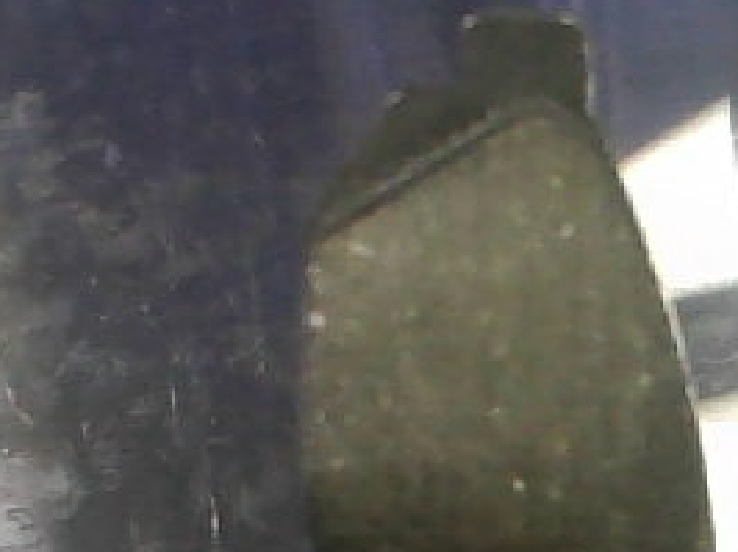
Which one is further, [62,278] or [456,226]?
[62,278]

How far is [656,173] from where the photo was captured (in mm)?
358

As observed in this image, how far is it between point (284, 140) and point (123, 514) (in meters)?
0.108

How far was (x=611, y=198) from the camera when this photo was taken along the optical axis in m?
0.108

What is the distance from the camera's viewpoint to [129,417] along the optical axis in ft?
1.029

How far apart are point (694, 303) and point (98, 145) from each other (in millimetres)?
153

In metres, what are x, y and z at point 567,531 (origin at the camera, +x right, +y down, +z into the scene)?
(0.016, 0.021, 0.109)

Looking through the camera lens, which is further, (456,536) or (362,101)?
(362,101)

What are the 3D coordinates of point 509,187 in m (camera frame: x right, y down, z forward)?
(0.011, -0.007, 0.108)

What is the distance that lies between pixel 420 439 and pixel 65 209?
0.249 metres

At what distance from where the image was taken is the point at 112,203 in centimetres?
34.5

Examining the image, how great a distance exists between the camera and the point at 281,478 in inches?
12.08

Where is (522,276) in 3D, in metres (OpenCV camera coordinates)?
(0.012, 0.000, 0.108)

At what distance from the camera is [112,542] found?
29.7 centimetres

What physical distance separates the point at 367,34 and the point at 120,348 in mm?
114

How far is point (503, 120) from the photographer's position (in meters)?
0.109

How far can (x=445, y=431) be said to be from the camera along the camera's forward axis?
4.27 inches

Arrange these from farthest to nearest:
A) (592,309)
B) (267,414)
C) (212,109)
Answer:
(212,109) > (267,414) > (592,309)

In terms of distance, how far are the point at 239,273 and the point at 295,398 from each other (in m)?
0.044

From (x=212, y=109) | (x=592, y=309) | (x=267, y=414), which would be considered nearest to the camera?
(x=592, y=309)

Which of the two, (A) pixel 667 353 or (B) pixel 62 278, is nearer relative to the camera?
(A) pixel 667 353

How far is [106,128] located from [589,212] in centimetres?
26.5

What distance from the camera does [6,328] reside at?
0.325 meters
